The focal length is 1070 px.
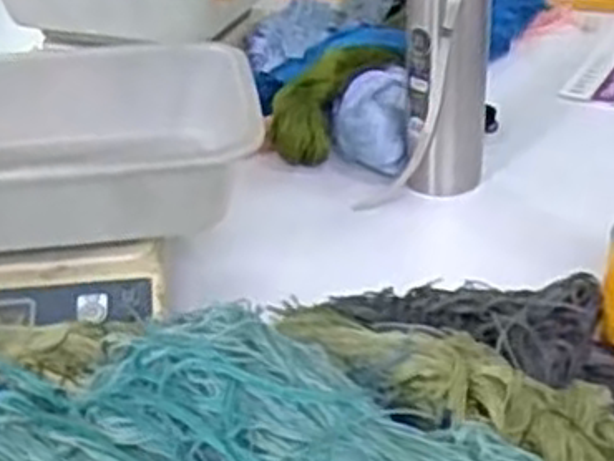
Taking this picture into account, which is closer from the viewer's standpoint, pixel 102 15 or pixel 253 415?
pixel 253 415

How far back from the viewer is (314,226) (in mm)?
838

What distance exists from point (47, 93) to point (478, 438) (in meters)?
0.444

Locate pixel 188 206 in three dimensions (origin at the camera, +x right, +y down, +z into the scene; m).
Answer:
(-0.076, -0.016, 0.685)

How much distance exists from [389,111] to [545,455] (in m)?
0.444

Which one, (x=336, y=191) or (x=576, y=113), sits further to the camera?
(x=576, y=113)

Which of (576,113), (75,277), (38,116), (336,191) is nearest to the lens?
(75,277)

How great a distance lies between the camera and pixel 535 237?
2.764ft

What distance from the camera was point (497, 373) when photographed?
0.542 metres

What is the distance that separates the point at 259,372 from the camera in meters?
0.506

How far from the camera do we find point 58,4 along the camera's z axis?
1039 mm

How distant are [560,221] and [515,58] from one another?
0.979 ft

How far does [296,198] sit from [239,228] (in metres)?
0.069

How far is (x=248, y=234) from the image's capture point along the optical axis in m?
0.816

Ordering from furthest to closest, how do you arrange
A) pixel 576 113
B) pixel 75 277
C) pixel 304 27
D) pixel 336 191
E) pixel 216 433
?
pixel 304 27
pixel 576 113
pixel 336 191
pixel 75 277
pixel 216 433

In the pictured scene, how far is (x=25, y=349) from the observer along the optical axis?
23.66 inches

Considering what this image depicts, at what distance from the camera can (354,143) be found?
90.7 cm

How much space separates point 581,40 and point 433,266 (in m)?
0.439

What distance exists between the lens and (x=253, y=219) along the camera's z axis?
83.0 cm

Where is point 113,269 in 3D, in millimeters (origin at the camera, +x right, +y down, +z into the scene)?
(-126, 25, 688)

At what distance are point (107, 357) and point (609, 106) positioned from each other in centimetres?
61.0

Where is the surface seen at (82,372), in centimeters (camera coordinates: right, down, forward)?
(-12.1, 7.7, 56.7)
